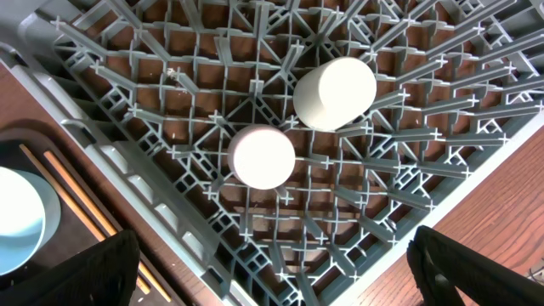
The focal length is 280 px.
### Suppose a half-photo thumbnail must exclude the part of the grey rack @ (452, 52). Which half, right or left, should it show?
(A) right (B) left
B

### If the image were cropped to keep only x < width / 2, would the part of the grey rack @ (452, 52) be cut out?
(A) yes (B) no
A

